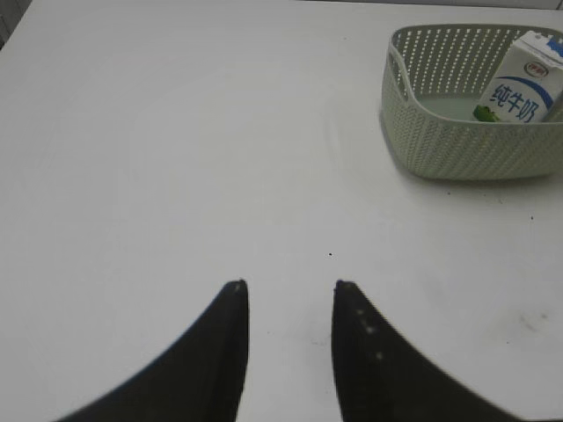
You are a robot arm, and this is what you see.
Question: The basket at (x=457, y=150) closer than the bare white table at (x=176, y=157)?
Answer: Yes

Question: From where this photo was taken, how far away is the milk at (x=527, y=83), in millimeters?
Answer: 396mm

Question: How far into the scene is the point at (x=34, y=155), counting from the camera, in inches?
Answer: 16.6in

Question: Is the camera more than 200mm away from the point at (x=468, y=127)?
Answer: Yes

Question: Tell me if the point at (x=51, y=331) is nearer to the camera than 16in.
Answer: Yes

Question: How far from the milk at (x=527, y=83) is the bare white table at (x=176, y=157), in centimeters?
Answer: 33.4cm

